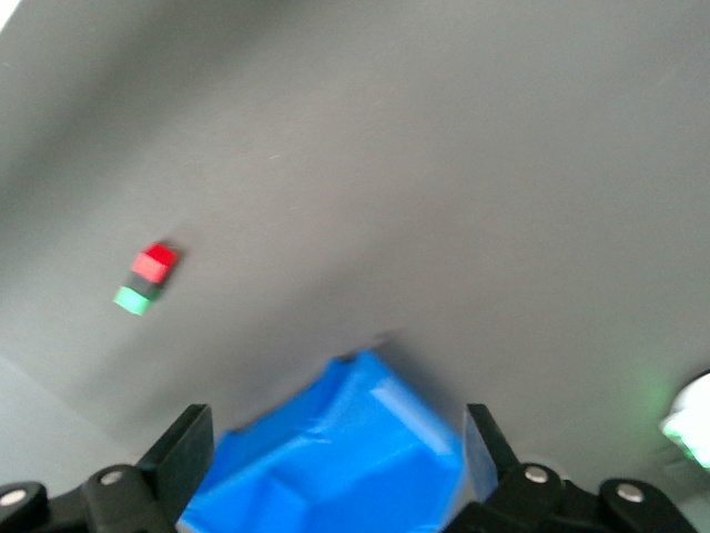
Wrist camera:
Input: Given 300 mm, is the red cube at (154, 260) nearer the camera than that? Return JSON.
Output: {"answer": false}
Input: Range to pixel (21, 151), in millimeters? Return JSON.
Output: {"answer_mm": 559}
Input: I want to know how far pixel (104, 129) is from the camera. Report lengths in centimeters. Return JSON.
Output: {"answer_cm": 54}
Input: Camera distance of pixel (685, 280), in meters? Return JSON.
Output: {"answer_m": 0.57}
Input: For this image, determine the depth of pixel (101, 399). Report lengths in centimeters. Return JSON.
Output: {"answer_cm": 76}
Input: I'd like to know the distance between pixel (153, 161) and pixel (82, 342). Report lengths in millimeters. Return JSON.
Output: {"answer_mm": 357}
